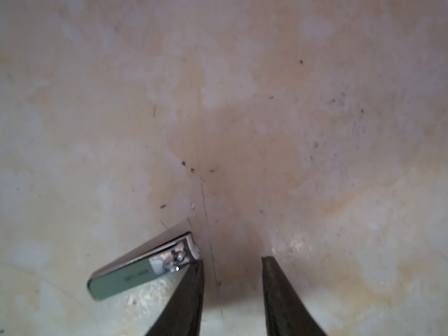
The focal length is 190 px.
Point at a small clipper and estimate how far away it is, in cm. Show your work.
Position in the image: (153, 260)
Opposite edges: (89, 291), (193, 239)
Size in the image = √((193 − 89)² + (291 − 239)²) = 116 px
Actual size ≈ 5.9 cm
Distance from the camera = focal length × actual size ÷ size in the image = 190 × 5.9 ÷ 116 = 9.7 cm
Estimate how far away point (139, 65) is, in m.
0.095
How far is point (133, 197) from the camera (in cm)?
9.8
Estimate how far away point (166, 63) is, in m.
0.096
